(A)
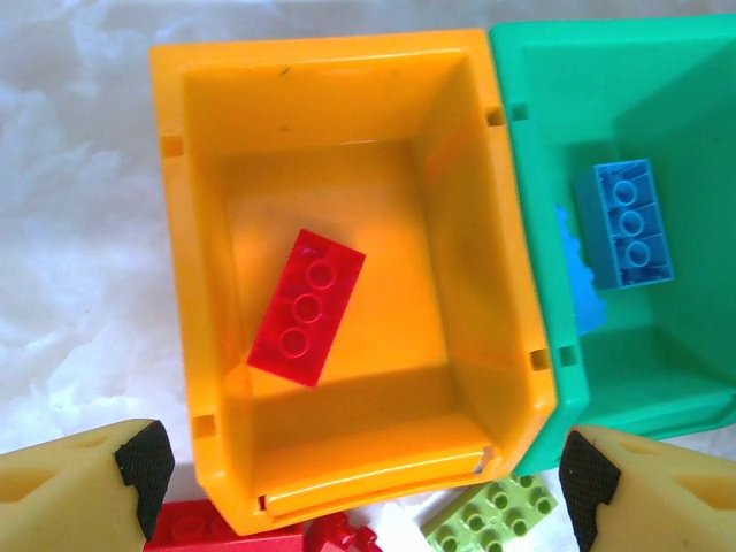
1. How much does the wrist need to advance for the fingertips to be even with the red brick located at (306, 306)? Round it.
11 centimetres
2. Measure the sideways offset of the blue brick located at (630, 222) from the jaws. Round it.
right 13 centimetres
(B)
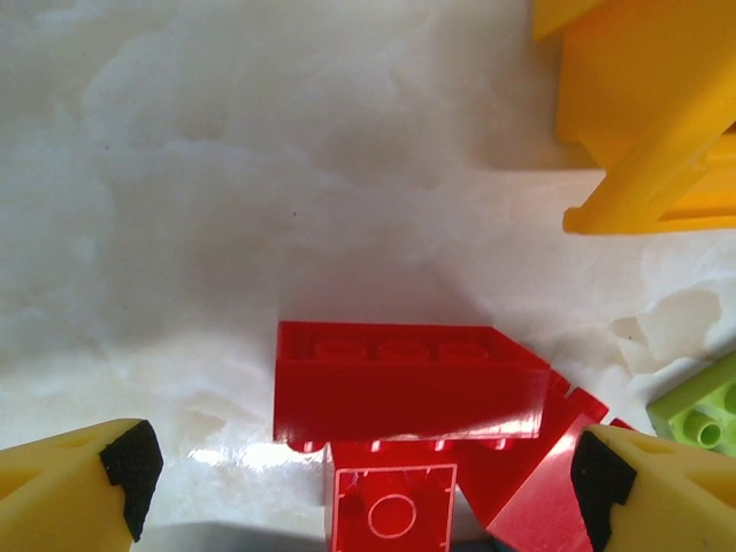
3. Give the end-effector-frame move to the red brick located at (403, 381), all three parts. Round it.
right 1 centimetre, up 1 centimetre, forward 1 centimetre
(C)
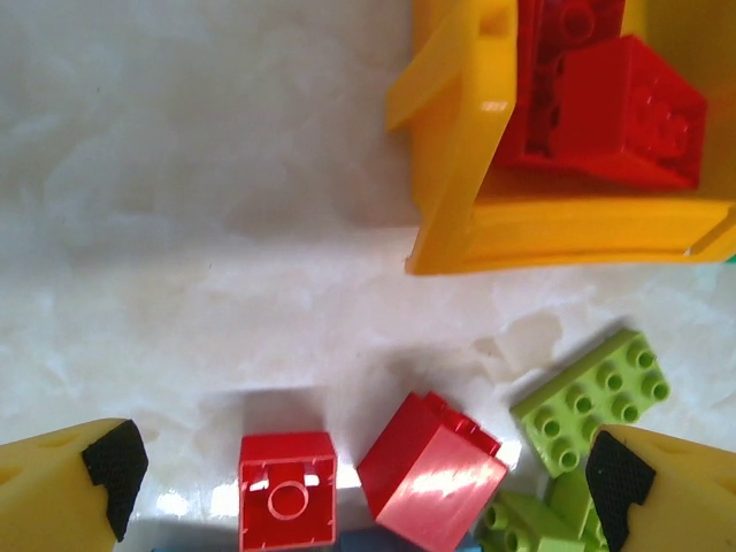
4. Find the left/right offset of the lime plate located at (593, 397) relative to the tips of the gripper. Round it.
right 9 centimetres
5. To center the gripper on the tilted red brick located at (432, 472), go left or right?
right
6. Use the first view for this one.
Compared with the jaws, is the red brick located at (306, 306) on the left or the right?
left
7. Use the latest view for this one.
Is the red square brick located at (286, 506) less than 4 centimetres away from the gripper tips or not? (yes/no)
no
